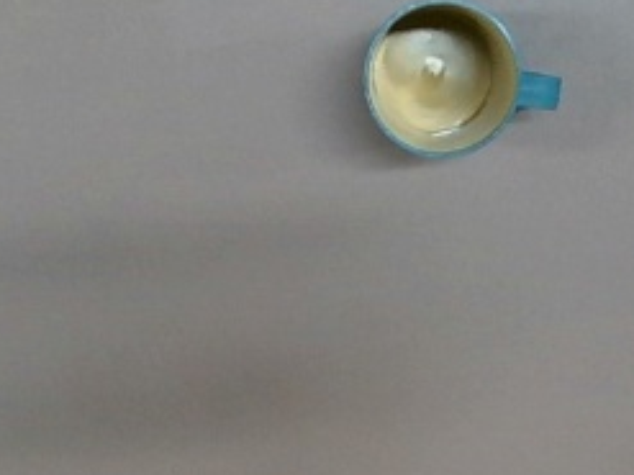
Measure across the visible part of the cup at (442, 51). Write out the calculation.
Physical span ≈ 9.3 cm
Opposite edges: (418, 4), (487, 139)
Apparent span = √((487 - 418)² + (139 - 4)²) = 152 px
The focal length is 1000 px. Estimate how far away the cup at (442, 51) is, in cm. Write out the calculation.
Depth = focal length · physical span / apparent span = 1000 · 9.3 / 152 = 61.2 cm
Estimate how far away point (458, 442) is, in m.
0.658
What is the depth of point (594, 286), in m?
0.630
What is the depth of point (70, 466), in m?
0.666
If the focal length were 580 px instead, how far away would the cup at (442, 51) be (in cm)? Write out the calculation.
Depth = focal length · physical span / apparent span = 580 · 9.3 / 152 = 35.5 cm
